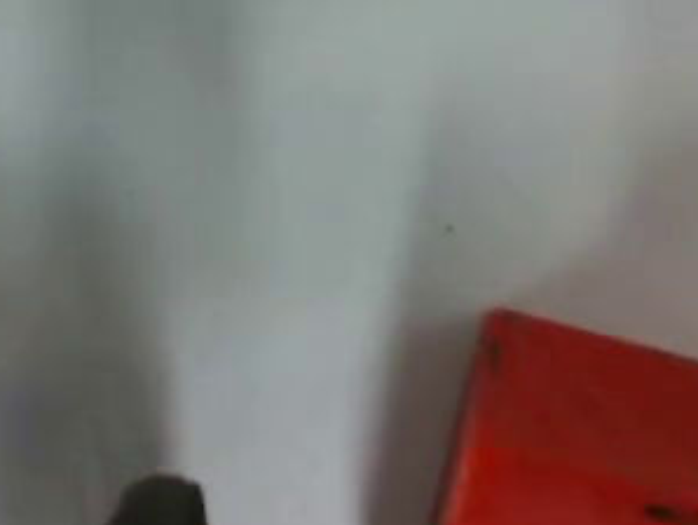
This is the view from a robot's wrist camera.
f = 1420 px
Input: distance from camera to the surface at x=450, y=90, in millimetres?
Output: 177 mm
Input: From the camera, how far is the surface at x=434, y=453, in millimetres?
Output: 186 mm
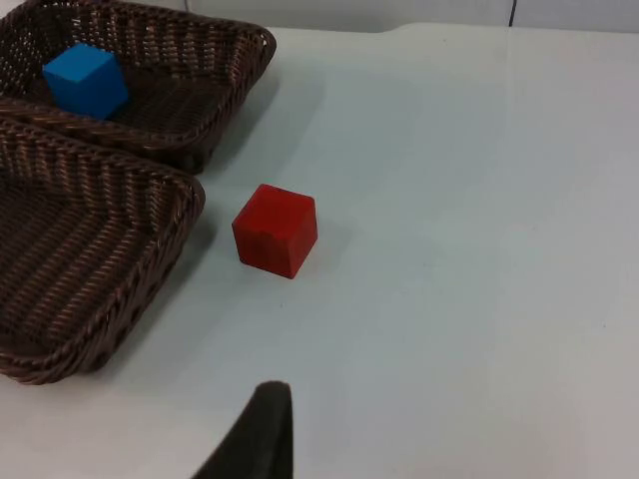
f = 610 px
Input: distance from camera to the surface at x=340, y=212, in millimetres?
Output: 534 mm
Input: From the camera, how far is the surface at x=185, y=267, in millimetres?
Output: 502 mm
